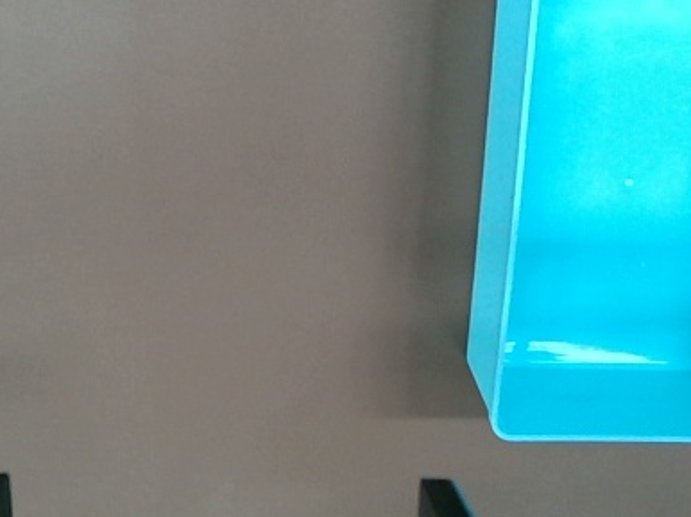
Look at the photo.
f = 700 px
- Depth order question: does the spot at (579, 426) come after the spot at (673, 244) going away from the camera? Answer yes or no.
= No
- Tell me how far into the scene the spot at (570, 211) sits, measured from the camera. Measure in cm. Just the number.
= 54.2
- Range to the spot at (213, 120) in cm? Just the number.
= 48.8
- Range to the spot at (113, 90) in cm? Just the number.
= 47.5
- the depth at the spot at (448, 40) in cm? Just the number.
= 49.2
